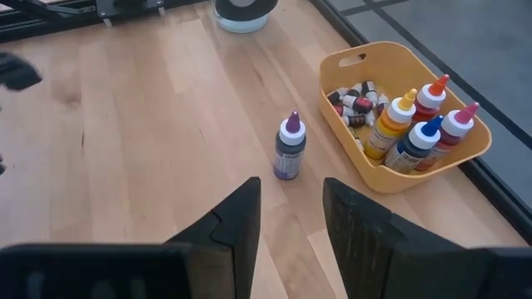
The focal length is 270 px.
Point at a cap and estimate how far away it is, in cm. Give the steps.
Position in the image: (401, 109)
Edges: (390, 104), (415, 106)
Span in pixels = √((415 − 390)² + (106 − 104)²) = 25 px
True span ≈ 2.8 cm
Depth = focal length × true span / span in pixels = 270 × 2.8 / 25 = 30.2 cm
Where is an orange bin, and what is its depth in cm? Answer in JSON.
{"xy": [381, 61], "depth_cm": 41.8}
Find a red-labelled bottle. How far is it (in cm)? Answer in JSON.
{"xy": [431, 95], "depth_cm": 32.1}
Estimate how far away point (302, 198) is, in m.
0.35
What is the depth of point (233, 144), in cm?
39.2
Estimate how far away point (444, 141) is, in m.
0.31
